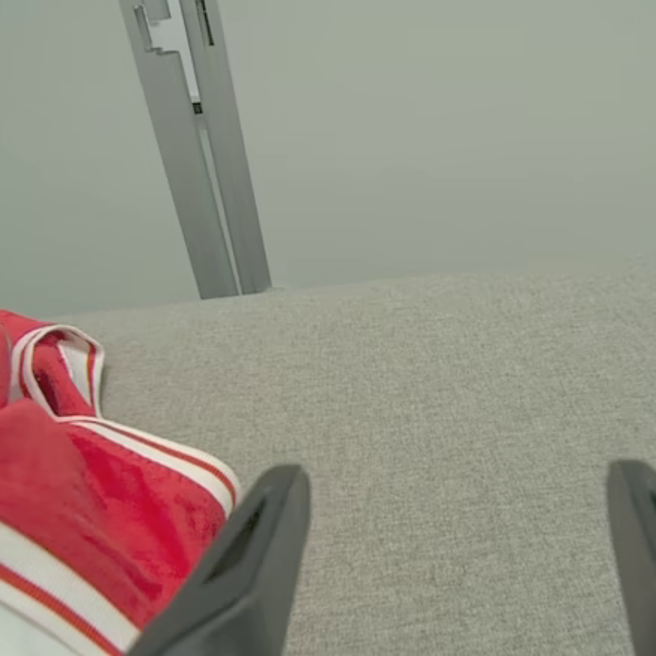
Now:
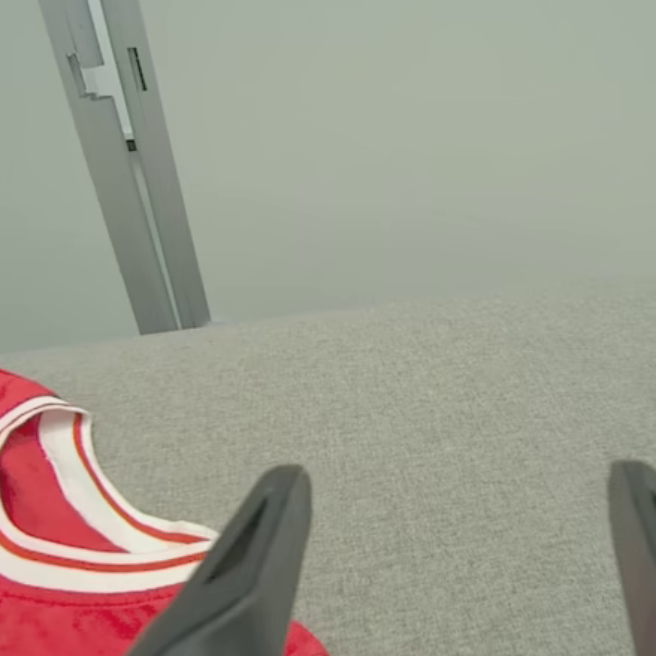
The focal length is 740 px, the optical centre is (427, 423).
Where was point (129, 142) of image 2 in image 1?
[195, 105]
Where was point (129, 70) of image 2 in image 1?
[196, 26]
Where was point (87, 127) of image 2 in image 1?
[153, 89]
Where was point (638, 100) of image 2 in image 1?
out of view
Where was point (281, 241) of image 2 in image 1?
[346, 206]
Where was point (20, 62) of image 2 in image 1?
[87, 15]
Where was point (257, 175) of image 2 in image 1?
[324, 137]
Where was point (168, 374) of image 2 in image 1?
[239, 340]
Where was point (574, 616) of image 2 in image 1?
out of view
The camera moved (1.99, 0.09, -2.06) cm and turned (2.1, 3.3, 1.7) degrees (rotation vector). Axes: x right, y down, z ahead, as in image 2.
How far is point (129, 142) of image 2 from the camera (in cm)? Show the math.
Same point in image 1: (195, 105)
Lens distortion: small
Corrected for the turn = (195, 105) rotated by (-2.1, -3.3, -1.7) degrees = (142, 138)
Shift in x = 142 - 129 = 13 px
Pixels from centre = 142 - 427 = -285 px
Depth = (focal length * move right - pixels from centre * move ahead) / shift = (740 * 1.99 - (-285) * (-2.06)) / 13 = (1472.6 - 587.1) / 13 = 885.5 / 13 = 68.1 cm
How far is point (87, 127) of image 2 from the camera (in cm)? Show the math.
Same point in image 1: (153, 89)
Lens distortion: small
Corrected for the turn = (153, 89) rotated by (-2.1, -3.3, -1.7) degrees = (99, 123)
Shift in x = 99 - 87 = 12 px
Pixels from centre = 99 - 427 = -328 px
Depth = (focal length * move right - pixels from centre * move ahead) / shift = (740 * 1.99 - (-328) * (-2.06)) / 12 = (1472.6 - 675.68) / 12 = 796.92 / 12 = 66.4 cm
